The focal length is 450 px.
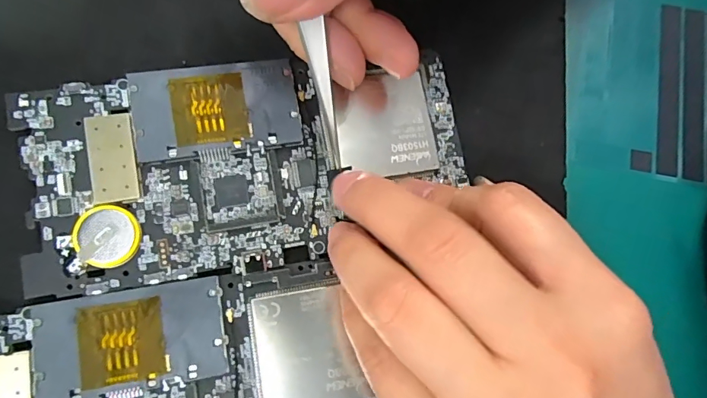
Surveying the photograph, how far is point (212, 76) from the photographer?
15.9 centimetres

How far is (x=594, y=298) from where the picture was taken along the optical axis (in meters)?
0.12

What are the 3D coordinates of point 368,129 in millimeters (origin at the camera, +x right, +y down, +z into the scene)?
(5, -26, 171)

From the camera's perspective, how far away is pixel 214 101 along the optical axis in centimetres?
15.9

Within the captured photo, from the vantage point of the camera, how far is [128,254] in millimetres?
146

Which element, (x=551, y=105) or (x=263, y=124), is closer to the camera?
(x=263, y=124)

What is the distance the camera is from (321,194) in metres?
0.17

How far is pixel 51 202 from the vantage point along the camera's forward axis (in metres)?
0.14

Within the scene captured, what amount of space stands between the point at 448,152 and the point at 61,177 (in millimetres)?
138

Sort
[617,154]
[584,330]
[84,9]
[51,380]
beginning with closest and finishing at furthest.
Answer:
[584,330]
[51,380]
[84,9]
[617,154]

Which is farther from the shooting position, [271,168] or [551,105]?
[551,105]

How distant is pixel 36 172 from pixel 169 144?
43 millimetres

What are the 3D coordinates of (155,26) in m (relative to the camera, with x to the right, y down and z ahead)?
(-0.076, -0.066, 0.170)

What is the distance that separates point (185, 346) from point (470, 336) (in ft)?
0.29

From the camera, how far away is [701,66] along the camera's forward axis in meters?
0.23

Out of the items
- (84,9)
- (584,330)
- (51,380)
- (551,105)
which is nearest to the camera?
(584,330)

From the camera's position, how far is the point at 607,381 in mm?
111

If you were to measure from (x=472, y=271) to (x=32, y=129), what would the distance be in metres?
0.15

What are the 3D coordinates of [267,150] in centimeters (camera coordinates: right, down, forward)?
(-3.1, -1.8, 16.3)

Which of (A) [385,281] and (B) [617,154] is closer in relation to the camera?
(A) [385,281]

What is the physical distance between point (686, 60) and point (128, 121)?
0.851 feet

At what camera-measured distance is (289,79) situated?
165 mm
